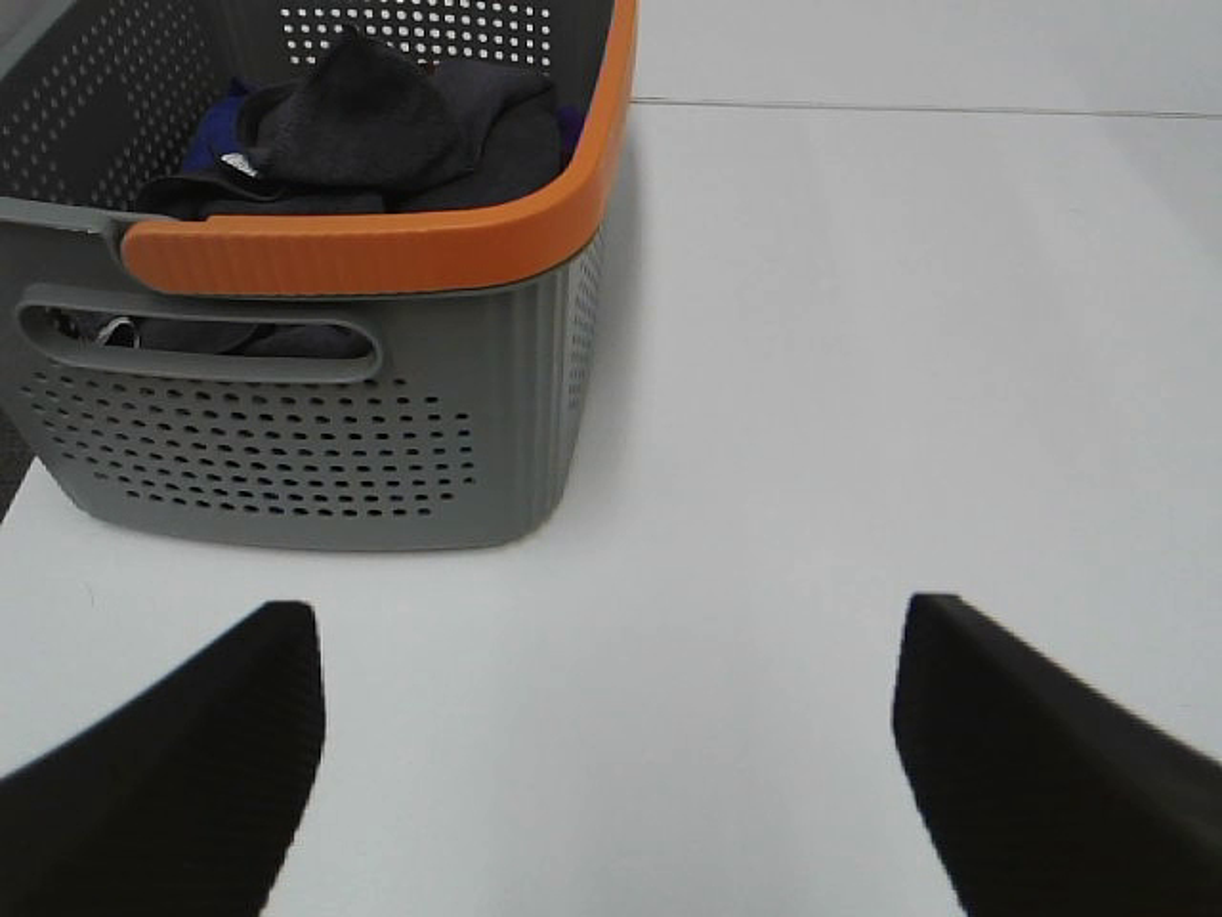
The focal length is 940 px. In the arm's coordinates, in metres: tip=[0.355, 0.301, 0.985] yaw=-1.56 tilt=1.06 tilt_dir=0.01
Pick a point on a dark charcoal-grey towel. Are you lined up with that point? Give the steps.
Dark charcoal-grey towel: pixel (384, 134)
Where the gripper would land if lowered vertically: below the image
Offset right in the image ≈ -0.100 m
Offset up in the image ≈ 0.335 m
Image right, in the arm's axes = (cos(yaw), sin(yaw)) = (cos(-1.56), sin(-1.56)) = (0.011, -1.000)
Image up, in the arm's axes = (-sin(yaw), cos(yaw)) = (1.000, 0.011)
Move = offset right × image right + offset up × image up = -0.100 × (0.011, -1.000) + 0.335 × (1.000, 0.011) = (0.334, 0.104) m
Goal = tip + move = (0.355, 0.301) + (0.334, 0.104) = (0.689, 0.405) m
Distance to move = √(0.334² + 0.104²) = 0.350 m
Lined up (within 0.02 m)? 0.350 ≥ 0.02, so no
